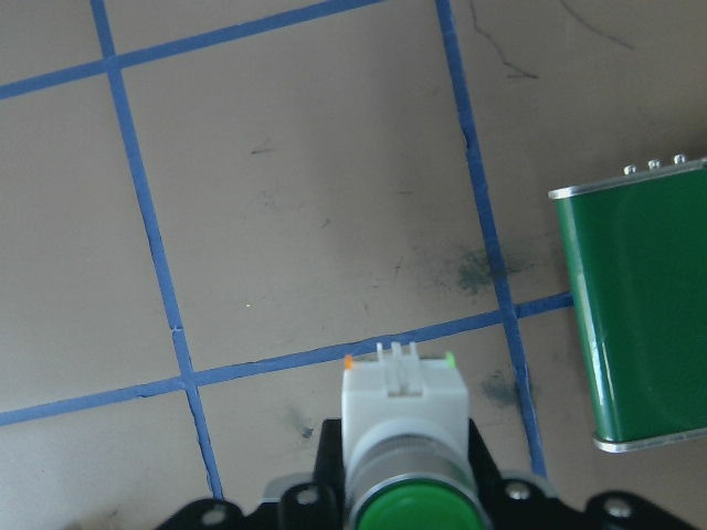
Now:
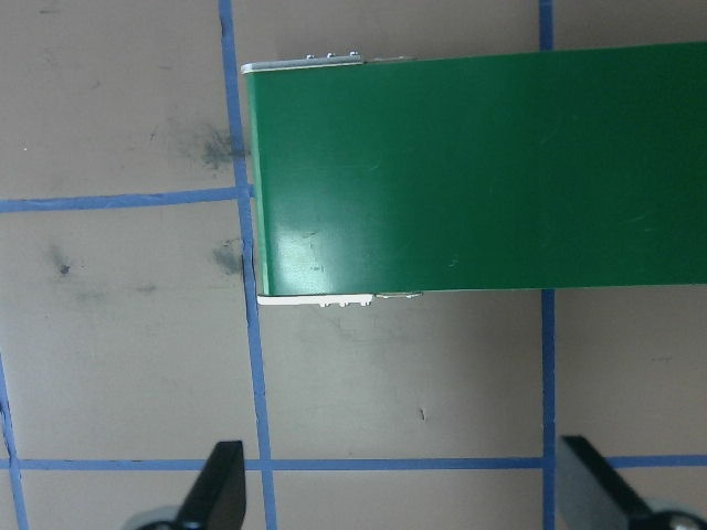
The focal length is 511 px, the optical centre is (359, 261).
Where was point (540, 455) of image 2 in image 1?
out of view
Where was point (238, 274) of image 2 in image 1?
[512, 406]
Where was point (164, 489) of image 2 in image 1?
out of view
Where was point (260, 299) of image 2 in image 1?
[607, 446]
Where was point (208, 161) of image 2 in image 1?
[465, 287]
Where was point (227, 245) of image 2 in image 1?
[496, 376]
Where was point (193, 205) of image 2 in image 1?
[453, 338]
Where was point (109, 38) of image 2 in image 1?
[336, 170]
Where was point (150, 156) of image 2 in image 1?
[397, 291]
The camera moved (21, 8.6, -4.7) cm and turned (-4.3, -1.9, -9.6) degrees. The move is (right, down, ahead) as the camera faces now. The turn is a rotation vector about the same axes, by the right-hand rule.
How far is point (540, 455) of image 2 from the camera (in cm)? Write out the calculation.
Same point in image 1: out of view, so can't triangulate
Estimated depth ≈ 42.3 cm
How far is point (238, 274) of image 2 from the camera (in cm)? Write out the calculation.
Same point in image 1: (512, 406)
Lens distortion: small
With the camera's turn undone = (512, 406) rotated by (4.3, 1.9, 9.6) degrees = (504, 391)
Parallax in x = 504 - 238 = 266 px
Pixels from centre = 504 - 359 = 145 px
Depth = (focal length · move right - pixels from centre · move ahead) / parallax = (511 · 21 - 145 · (-4.7)) / 266 = (10731 - (-681.5)) / 266 = 11412.5 / 266 = 42.9 cm
